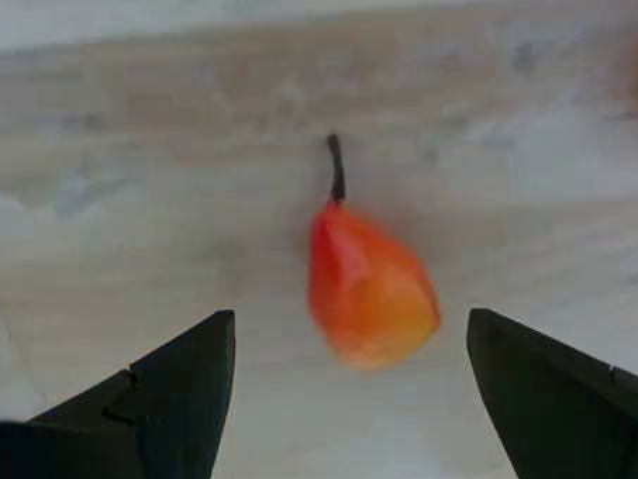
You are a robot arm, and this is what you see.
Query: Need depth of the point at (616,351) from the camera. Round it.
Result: 13 centimeters
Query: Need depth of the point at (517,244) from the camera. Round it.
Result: 12 centimeters
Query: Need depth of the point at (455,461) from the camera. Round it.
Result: 15 centimeters
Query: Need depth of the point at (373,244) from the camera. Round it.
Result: 10 centimeters
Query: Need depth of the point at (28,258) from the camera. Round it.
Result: 11 centimeters
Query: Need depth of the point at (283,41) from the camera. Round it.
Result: 9 centimeters
